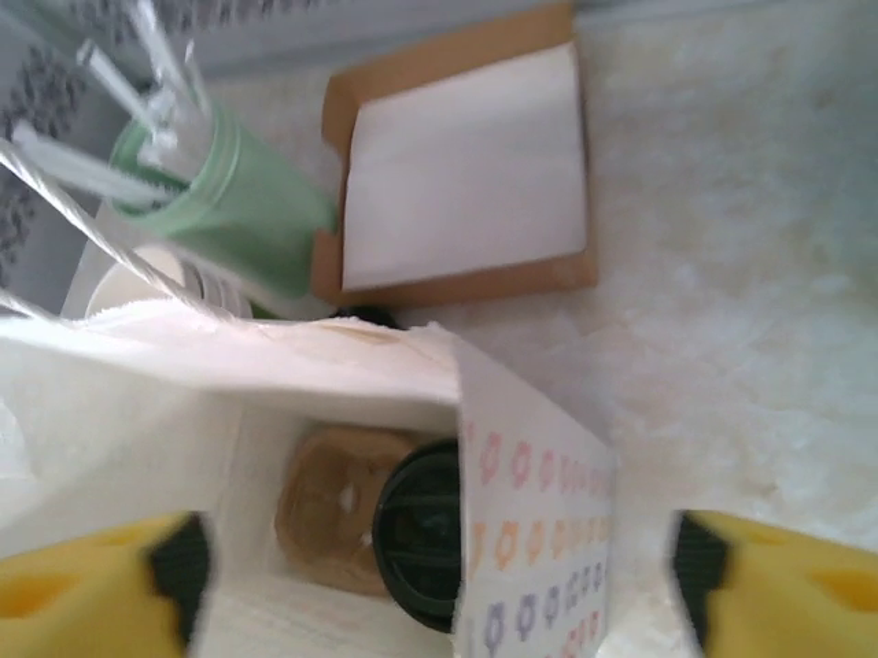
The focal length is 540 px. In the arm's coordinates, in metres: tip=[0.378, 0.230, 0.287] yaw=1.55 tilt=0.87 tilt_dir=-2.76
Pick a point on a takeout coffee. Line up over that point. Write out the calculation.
Takeout coffee: at (423, 538)
Going straight down, the gripper lands at: (623, 522)
Error right in the picture: about -0.079 m
Error up in the picture: about -0.006 m
Picture right, in the arm's axes = (cos(yaw), sin(yaw)) = (cos(1.55), sin(1.55)) = (0.021, 1.000)
Picture up, in the arm's axes = (-sin(yaw), cos(yaw)) = (-1.000, 0.021)
Move = error right * picture right + error up * picture up = -0.079 * (0.021, 1.000) + (-0.006) * (-1.000, 0.021) = (0.004, -0.079) m
Goal = tip + move = (0.378, 0.230) + (0.004, -0.079) = (0.382, 0.151) m
Distance to move = sqrt(0.004^2 + (-0.079)^2) = 0.079 m
Lined up to begin with (within 0.02 m)? 0.079 >= 0.02, so no
